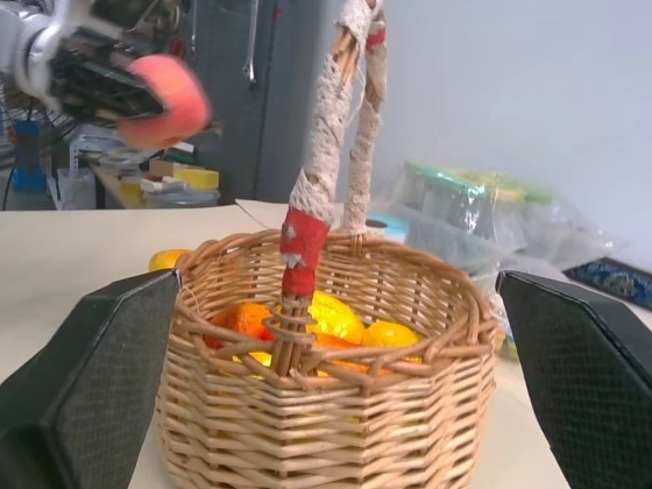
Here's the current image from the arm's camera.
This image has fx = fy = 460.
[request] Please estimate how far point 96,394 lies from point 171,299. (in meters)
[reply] 0.034
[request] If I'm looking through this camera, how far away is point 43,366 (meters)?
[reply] 0.058
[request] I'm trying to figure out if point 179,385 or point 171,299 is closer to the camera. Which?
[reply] point 171,299
